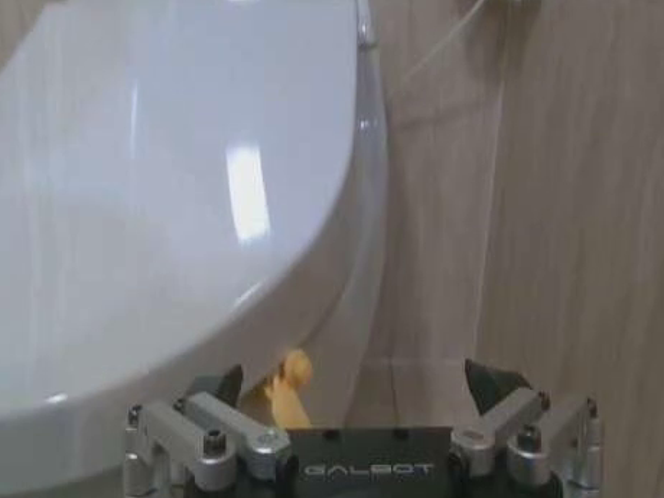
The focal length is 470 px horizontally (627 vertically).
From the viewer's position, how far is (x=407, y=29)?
82.6 cm

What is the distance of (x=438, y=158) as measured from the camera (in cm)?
86.8

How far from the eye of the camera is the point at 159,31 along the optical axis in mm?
494

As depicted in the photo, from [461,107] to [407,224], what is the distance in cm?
18.9

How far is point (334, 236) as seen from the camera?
1.064 ft

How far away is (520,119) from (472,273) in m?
0.234

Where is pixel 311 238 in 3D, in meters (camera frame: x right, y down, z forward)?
(-0.013, -0.005, 0.302)

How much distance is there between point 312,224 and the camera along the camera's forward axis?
0.309m

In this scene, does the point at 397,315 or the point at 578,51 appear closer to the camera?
the point at 578,51

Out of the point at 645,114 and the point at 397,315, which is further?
the point at 397,315

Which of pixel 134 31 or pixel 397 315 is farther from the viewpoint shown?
pixel 397 315

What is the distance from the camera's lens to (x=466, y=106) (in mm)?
845

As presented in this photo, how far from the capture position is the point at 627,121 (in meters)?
0.530

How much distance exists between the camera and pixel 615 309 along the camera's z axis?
542 millimetres

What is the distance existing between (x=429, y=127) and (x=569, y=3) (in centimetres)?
27.0

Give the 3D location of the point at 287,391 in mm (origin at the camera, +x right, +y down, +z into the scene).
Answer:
(-26, 65, 286)

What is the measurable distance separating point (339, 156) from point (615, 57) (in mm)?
411

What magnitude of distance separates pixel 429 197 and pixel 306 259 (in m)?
0.624

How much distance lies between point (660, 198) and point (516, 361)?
1.315 ft

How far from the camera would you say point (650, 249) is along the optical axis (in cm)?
48.4

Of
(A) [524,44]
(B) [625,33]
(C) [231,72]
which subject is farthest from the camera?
(A) [524,44]

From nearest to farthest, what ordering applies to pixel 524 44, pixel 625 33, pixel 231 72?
pixel 231 72 → pixel 625 33 → pixel 524 44

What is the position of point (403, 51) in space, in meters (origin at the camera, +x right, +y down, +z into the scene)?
(0.129, -0.267, 0.834)
